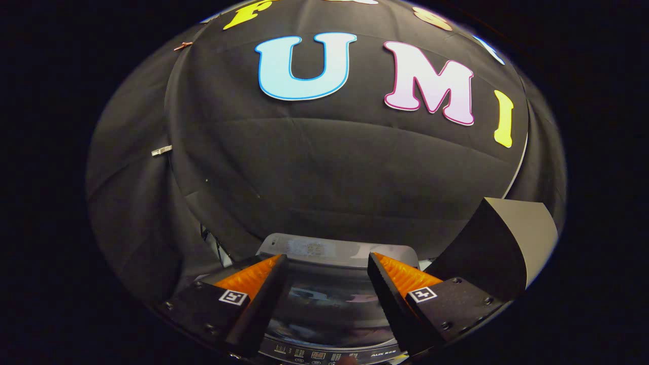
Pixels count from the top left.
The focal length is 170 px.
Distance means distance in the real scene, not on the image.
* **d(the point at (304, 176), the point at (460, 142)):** 60.6 cm
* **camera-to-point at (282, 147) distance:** 54.6 cm
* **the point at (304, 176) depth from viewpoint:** 60.1 cm
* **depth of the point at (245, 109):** 47.4 cm
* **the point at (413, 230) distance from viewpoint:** 70.2 cm
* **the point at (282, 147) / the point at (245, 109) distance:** 21.3 cm
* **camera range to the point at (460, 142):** 43.9 cm
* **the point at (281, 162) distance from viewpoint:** 57.9 cm
